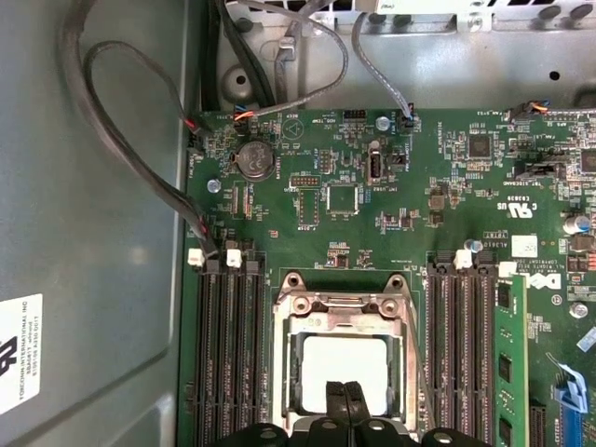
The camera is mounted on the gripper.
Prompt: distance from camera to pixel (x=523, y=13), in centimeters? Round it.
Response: Somewhere near 21 cm.

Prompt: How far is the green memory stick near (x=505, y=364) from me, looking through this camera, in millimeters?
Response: Depth: 174 mm.

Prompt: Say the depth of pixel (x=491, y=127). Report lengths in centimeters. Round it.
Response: The camera is 20 cm from pixel (x=491, y=127).

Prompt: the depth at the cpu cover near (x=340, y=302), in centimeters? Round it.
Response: Roughly 19 cm.

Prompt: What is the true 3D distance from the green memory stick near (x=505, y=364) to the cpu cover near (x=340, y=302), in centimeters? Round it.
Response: I'd say 8 cm.

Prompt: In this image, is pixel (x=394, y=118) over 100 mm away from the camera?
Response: yes

